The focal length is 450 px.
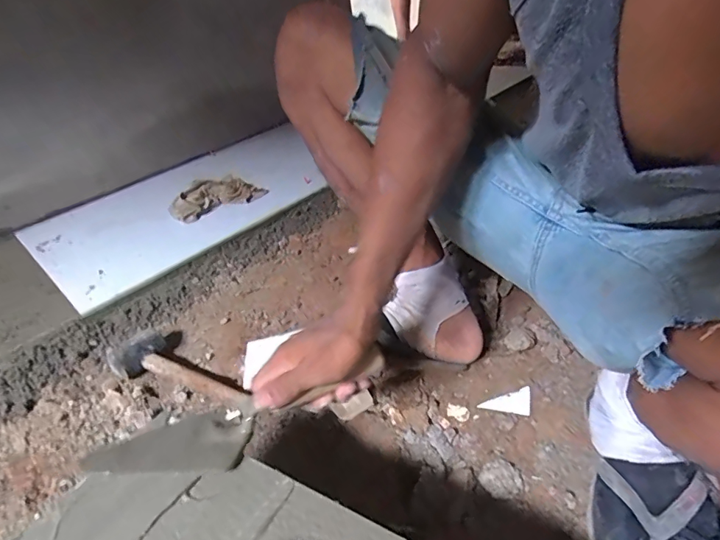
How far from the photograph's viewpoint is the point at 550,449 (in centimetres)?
53.4

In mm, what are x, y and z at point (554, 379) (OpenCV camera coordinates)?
(267, 149, 613)

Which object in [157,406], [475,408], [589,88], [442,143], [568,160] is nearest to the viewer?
[589,88]

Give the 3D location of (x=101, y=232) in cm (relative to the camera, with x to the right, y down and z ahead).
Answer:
(-65.3, -9.5, 114.4)

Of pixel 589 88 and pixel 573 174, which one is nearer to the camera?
pixel 589 88

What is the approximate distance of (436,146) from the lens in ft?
1.327

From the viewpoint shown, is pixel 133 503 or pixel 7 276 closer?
pixel 133 503

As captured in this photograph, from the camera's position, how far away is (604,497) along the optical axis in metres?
0.438

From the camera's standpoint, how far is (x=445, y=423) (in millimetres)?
579

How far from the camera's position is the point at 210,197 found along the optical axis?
112.1 centimetres

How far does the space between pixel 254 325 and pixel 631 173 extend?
0.664 m

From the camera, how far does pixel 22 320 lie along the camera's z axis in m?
0.857

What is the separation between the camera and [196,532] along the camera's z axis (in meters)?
0.360

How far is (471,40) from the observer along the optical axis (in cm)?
31.1

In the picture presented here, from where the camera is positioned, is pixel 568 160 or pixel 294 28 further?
pixel 294 28

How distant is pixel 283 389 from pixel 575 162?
12.07 inches

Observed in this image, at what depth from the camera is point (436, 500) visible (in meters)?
0.512

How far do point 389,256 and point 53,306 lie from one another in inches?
30.75

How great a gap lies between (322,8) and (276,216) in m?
0.598

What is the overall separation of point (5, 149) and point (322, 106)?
1.024m

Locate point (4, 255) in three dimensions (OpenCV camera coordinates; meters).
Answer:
(-0.855, -0.035, 1.092)

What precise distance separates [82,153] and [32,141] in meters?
0.162

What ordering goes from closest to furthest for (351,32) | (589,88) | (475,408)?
(589,88) < (351,32) < (475,408)
